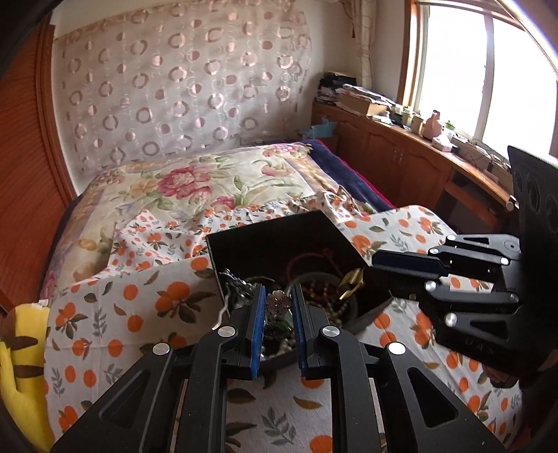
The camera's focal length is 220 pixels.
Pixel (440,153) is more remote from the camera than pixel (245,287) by 74 cm.
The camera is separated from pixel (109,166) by 142 cm.
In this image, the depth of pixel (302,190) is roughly 90 cm.
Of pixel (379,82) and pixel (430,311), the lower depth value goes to pixel (430,311).
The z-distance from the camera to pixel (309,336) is 8 cm.
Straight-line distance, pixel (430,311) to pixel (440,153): 132 cm.
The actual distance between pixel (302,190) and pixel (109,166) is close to 178 cm.
